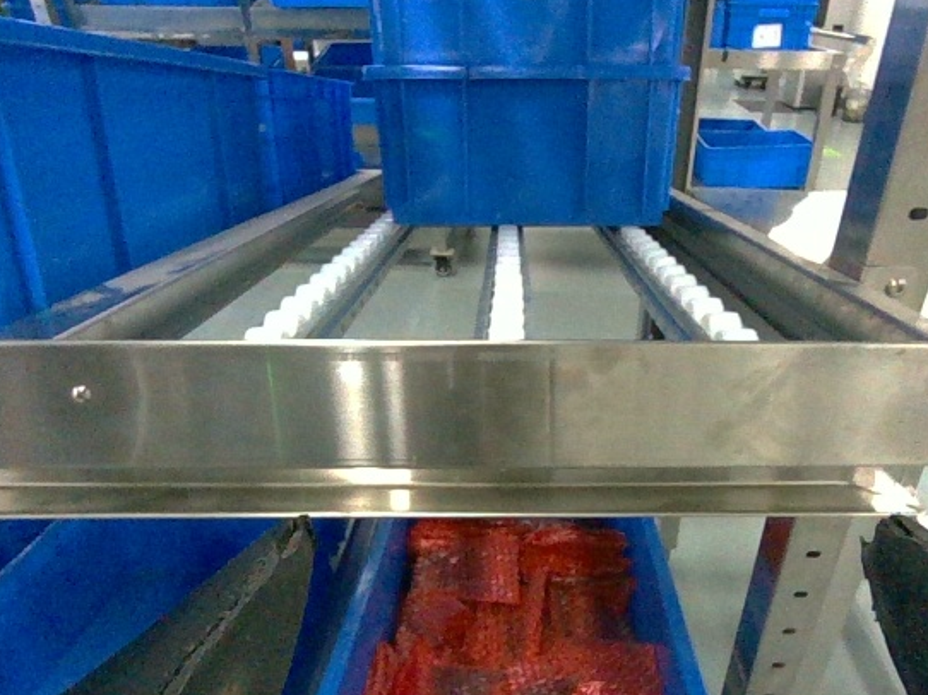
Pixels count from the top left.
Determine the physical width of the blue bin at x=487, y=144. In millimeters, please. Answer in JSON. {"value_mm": 159}
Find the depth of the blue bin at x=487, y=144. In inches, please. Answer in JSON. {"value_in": 29.5}
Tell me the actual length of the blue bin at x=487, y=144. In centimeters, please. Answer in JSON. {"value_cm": 31.7}
